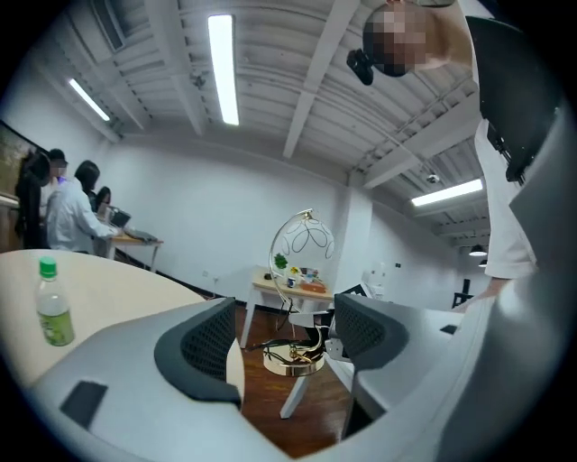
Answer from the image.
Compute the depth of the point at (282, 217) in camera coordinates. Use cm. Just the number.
237
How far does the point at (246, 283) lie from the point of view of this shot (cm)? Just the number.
217
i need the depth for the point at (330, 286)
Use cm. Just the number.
228
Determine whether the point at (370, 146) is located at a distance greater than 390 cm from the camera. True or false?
False.
